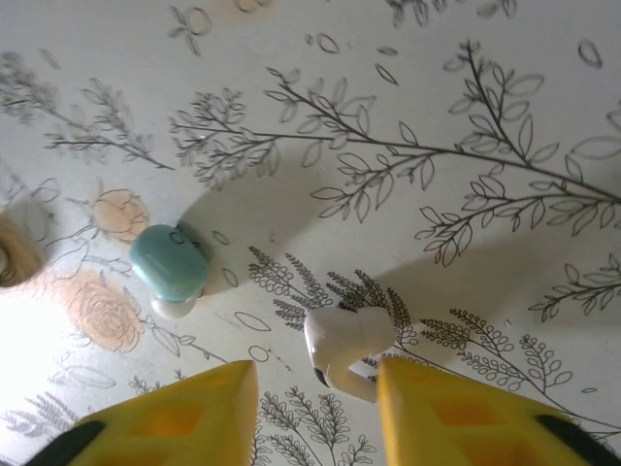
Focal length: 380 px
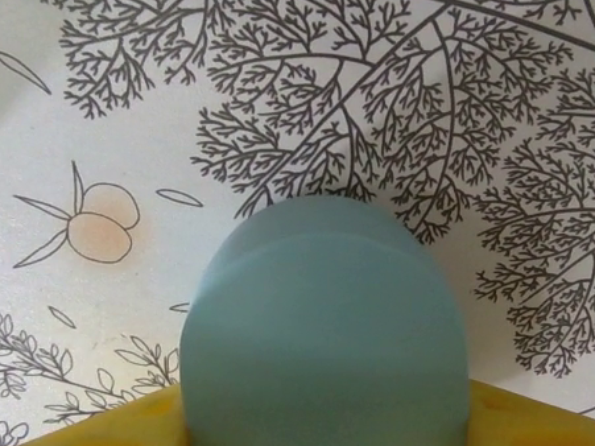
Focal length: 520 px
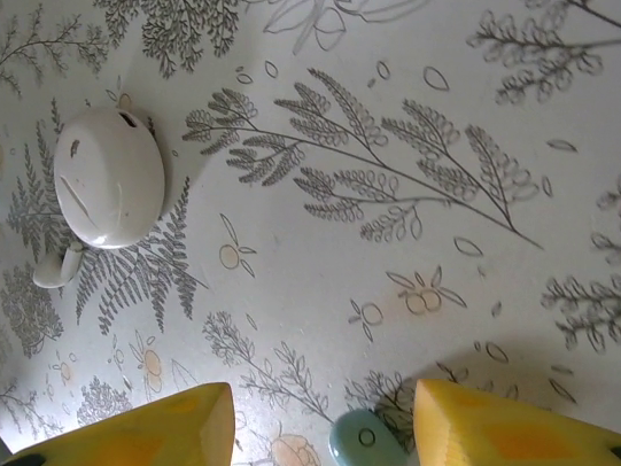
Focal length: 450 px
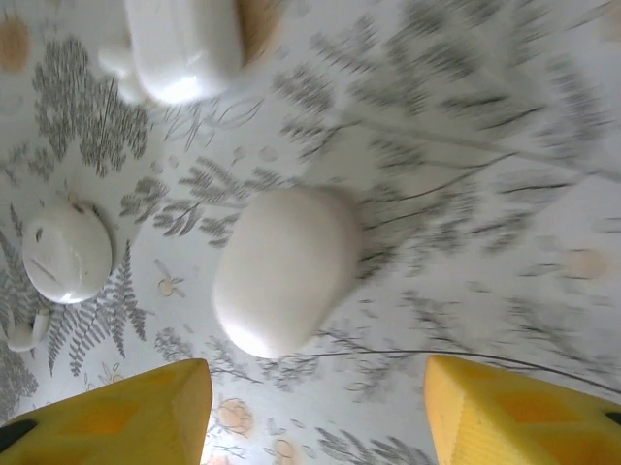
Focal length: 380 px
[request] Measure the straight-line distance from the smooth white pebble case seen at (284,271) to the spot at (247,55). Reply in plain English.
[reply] The real-world distance between the smooth white pebble case seen at (284,271) and the spot at (247,55) is approximately 8.4 centimetres.
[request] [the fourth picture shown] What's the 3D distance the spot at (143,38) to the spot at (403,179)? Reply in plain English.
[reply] Taking depth into account, the spot at (143,38) and the spot at (403,179) are 10.7 centimetres apart.
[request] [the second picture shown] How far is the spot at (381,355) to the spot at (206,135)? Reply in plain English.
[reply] The vector from the spot at (381,355) to the spot at (206,135) has a length of 4.4 centimetres.
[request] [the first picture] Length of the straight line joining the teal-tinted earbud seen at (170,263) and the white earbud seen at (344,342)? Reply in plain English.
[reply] From the teal-tinted earbud seen at (170,263) to the white earbud seen at (344,342) it is 4.8 centimetres.
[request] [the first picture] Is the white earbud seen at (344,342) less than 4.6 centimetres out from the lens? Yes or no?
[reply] No
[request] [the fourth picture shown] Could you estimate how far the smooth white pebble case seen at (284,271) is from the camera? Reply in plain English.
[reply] Looking through the camera, the smooth white pebble case seen at (284,271) is about 11.8 centimetres away.
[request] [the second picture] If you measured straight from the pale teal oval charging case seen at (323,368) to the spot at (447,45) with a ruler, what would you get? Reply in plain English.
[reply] The real-world distance between the pale teal oval charging case seen at (323,368) and the spot at (447,45) is approximately 5.2 centimetres.
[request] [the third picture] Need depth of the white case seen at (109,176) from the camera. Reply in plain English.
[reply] The camera sees the white case seen at (109,176) at a depth of 14.3 centimetres.
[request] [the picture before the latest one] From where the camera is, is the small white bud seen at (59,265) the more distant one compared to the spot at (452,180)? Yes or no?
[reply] Yes
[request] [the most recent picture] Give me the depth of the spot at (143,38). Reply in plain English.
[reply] In camera coordinates, the spot at (143,38) has a depth of 13.7 centimetres.
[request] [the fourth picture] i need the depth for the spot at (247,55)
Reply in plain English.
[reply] The z-distance from the camera to the spot at (247,55) is 14.3 centimetres.
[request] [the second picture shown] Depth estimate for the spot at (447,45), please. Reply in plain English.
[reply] The depth at the spot at (447,45) is 7.8 centimetres.
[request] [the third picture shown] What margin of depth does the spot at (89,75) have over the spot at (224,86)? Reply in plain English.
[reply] The spot at (89,75) sits deeper in the scene than the spot at (224,86), by 4.4 centimetres.
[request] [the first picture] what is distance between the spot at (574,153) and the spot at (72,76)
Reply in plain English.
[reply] Measured point to point, the spot at (574,153) and the spot at (72,76) are 12.1 centimetres apart.
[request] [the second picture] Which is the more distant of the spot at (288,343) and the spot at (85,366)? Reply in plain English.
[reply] Given the spot at (288,343) and the spot at (85,366), the farther one from the lens is the spot at (85,366).
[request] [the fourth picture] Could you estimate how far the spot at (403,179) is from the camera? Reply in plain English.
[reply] The estimated depth of the spot at (403,179) from the camera is 12.5 centimetres.
